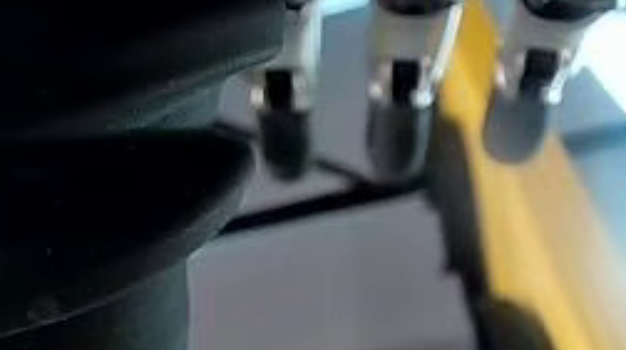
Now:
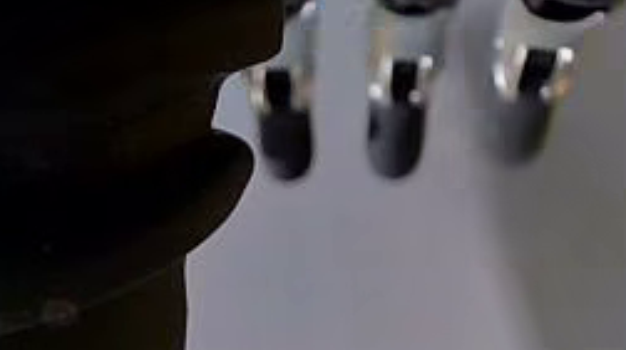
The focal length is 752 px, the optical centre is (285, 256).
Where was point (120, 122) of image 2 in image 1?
on the gripper
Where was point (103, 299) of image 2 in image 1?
on the gripper
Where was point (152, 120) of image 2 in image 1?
on the gripper
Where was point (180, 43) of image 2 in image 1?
on the gripper
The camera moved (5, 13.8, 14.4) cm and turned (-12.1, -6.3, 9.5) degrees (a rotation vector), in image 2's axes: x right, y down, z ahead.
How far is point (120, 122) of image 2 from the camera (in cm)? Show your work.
In image 1: it moves with the camera, so can't triangulate
Depth by eye ~ 6.0 cm
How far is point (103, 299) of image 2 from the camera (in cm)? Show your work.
In image 1: it moves with the camera, so can't triangulate
Depth by eye ~ 6.5 cm
